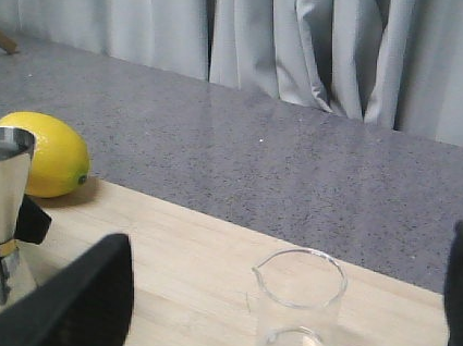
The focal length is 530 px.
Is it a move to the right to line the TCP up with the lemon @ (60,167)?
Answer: no
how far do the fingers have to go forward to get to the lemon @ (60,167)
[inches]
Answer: 10.9 in in the pointing direction.
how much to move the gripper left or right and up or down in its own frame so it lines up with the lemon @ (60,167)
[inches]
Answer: Go 7.0 in to the left and 4.1 in down.
